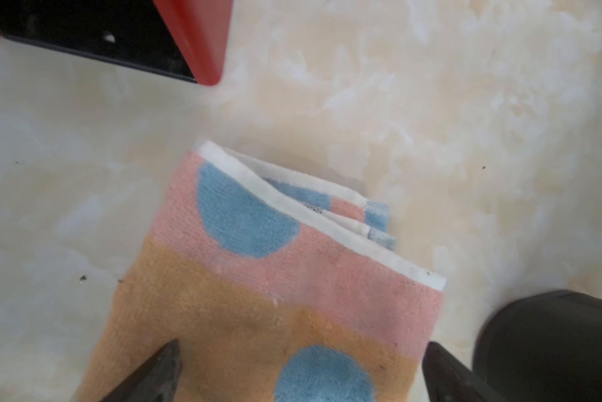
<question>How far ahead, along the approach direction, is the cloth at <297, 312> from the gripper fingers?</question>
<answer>1.3 centimetres.</answer>
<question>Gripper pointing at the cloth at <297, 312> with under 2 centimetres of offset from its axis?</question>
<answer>Yes.</answer>
